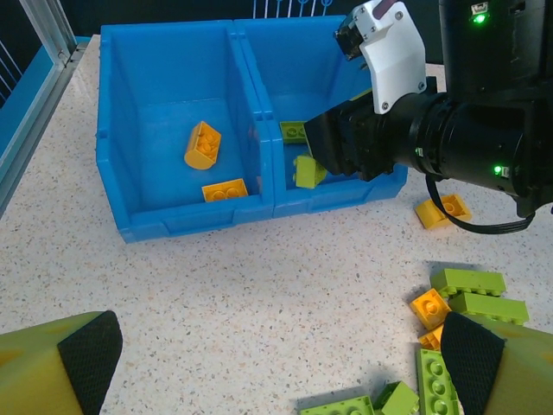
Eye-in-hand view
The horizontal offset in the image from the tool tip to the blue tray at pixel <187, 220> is 9.4 cm left.
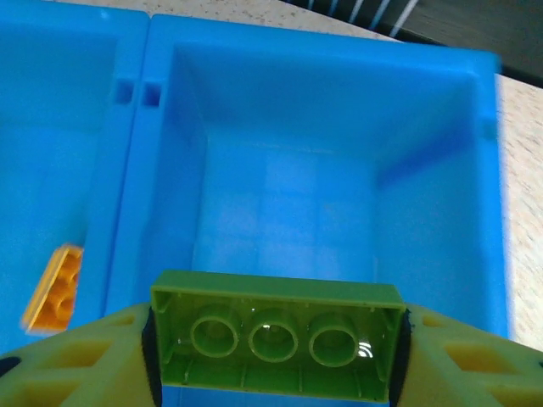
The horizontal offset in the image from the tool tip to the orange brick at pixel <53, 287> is 12.8 cm left.
